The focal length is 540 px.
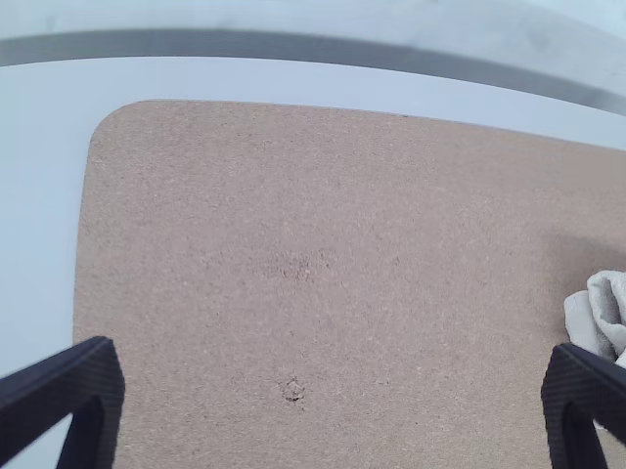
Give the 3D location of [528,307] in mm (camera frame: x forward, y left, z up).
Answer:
(341, -128, -42)

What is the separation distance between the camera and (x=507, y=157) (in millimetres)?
395

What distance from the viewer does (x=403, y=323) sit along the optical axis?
0.311 meters

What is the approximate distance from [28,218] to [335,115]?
217mm

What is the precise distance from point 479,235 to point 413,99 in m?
0.119

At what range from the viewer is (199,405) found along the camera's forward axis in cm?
26.0

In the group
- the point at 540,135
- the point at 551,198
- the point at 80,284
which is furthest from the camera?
the point at 540,135

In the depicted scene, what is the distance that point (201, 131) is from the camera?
12.96 inches

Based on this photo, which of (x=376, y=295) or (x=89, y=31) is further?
(x=89, y=31)

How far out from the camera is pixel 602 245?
15.22 inches

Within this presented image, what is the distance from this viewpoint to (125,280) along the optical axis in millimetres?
276

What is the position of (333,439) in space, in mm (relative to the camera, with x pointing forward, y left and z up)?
(271, 2, -104)

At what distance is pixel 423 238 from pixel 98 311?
202 millimetres

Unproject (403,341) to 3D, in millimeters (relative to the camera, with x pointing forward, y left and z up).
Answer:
(307, -38, -56)

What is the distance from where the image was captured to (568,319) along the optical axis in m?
0.344

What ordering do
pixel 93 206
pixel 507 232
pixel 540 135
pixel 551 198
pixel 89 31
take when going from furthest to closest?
pixel 89 31, pixel 540 135, pixel 551 198, pixel 507 232, pixel 93 206

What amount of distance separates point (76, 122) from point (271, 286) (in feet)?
0.556

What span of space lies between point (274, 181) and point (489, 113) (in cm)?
19.5

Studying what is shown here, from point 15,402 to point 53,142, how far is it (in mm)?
288

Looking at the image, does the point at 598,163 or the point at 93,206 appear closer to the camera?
the point at 93,206

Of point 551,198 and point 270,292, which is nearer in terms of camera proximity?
point 270,292

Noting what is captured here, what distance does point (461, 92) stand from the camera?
0.415 m

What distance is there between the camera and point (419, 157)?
0.369 metres
